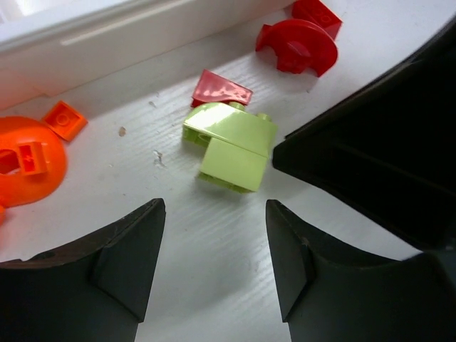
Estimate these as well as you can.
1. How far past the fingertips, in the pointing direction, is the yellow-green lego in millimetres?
25 mm.
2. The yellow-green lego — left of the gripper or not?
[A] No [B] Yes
A
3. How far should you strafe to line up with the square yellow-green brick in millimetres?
Right: 10 mm.
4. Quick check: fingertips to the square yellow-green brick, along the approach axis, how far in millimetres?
12 mm.
